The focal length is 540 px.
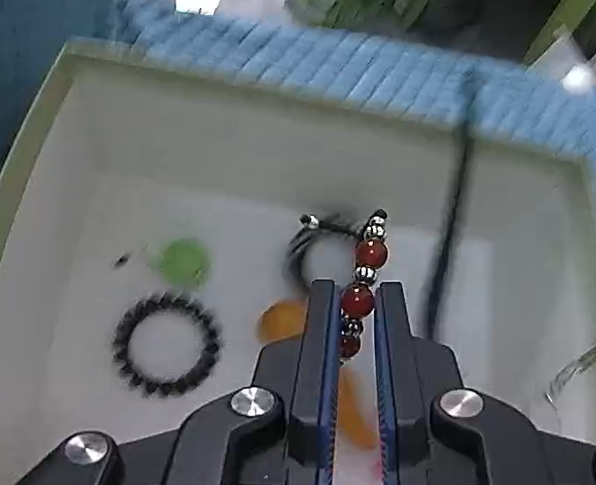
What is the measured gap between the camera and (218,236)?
296mm

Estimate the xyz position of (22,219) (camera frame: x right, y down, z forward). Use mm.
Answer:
(-108, -6, 195)

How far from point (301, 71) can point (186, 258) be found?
0.499ft

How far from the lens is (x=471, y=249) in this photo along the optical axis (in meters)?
0.320

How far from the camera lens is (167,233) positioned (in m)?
0.291

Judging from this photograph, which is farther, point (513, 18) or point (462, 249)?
point (513, 18)

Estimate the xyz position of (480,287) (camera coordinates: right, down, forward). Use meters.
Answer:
(0.108, 0.029, 0.314)

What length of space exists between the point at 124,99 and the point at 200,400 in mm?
149

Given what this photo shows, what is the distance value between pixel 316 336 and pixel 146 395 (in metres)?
0.185

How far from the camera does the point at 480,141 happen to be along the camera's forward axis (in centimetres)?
22.4

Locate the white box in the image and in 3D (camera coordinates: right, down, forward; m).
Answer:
[14,235], at (-0.109, 0.001, 0.190)

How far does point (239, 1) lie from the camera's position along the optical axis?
909mm

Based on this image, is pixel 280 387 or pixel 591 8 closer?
pixel 280 387

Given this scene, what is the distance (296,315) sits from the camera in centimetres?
27.2

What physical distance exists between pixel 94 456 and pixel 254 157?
20.0 centimetres

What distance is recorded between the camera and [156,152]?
26.6 centimetres

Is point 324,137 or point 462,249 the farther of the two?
point 462,249

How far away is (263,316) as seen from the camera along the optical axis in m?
0.272
